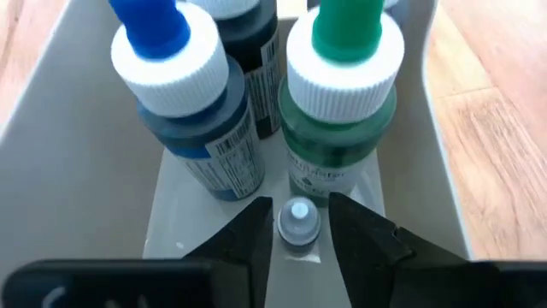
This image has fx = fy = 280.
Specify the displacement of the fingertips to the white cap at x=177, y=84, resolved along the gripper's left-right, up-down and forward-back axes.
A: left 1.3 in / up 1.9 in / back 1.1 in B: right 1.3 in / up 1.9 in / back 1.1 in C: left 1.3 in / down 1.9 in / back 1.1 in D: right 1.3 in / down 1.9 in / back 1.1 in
A: left 1.3 in / up 1.9 in / back 1.1 in

